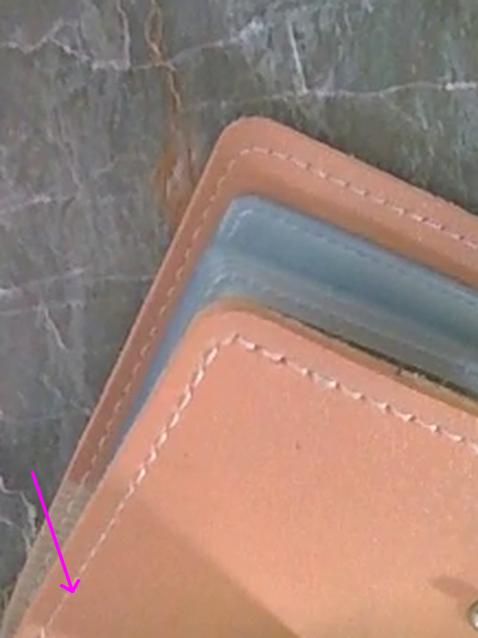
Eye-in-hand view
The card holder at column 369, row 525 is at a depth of 10cm.
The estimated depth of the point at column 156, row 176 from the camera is 12cm.
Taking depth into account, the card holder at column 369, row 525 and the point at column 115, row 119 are 6cm apart.
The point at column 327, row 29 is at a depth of 11cm.
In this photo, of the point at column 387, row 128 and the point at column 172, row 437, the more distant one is the point at column 387, row 128.
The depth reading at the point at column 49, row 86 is 11cm.
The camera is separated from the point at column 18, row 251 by 12cm.
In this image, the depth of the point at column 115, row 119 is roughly 11cm.
